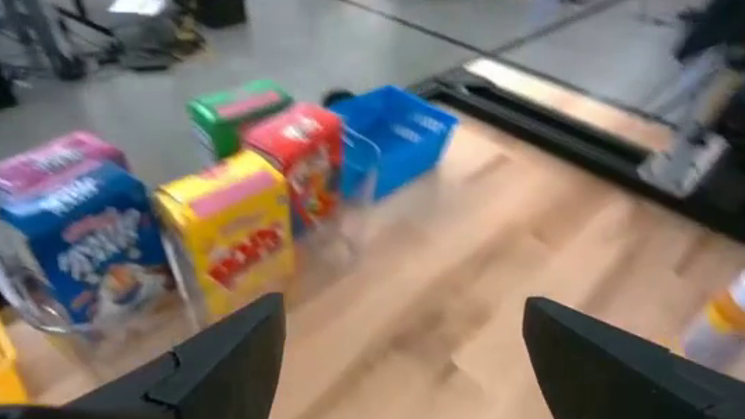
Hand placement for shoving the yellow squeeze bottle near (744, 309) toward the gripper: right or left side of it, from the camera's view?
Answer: right
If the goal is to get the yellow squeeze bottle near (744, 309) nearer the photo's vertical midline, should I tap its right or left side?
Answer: right
